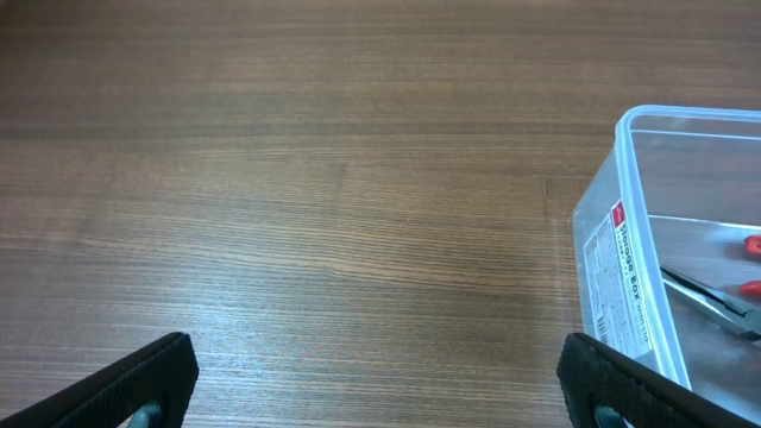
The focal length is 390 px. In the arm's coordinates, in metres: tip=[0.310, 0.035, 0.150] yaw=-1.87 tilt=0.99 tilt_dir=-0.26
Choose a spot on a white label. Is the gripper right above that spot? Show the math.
White label: at (620, 319)
Where the gripper would land: (391, 406)
Error right in the picture: about 0.118 m
Error up in the picture: about 0.037 m
Picture right, in the arm's axes = (cos(yaw), sin(yaw)) = (cos(-1.87), sin(-1.87)) = (-0.295, -0.956)
Picture up, in the arm's axes = (-sin(yaw), cos(yaw)) = (0.956, -0.295)
Move = error right * picture right + error up * picture up = 0.118 * (-0.295, -0.956) + 0.037 * (0.956, -0.295) = (0.001, -0.124) m
Goal = tip + move = (0.310, 0.035) + (0.001, -0.124) = (0.311, -0.089) m
Length of the move = sqrt(0.001^2 + (-0.124)^2) = 0.124 m
Lined up (within 0.02 m)? 0.124 >= 0.02, so no
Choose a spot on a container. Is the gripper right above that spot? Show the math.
Container: at (667, 212)
Where the gripper would land: (391, 406)
Error right in the picture: about 0.207 m
Error up in the picture: about 0.131 m
Picture right, in the arm's axes = (cos(yaw), sin(yaw)) = (cos(-1.87), sin(-1.87)) = (-0.295, -0.956)
Picture up, in the arm's axes = (-sin(yaw), cos(yaw)) = (0.956, -0.295)
Move = error right * picture right + error up * picture up = 0.207 * (-0.295, -0.956) + 0.131 * (0.956, -0.295) = (0.064, -0.237) m
Goal = tip + move = (0.310, 0.035) + (0.064, -0.237) = (0.374, -0.202) m
Length of the move = sqrt(0.064^2 + (-0.237)^2) = 0.245 m
Lined up (within 0.02 m)? 0.245 >= 0.02, so no
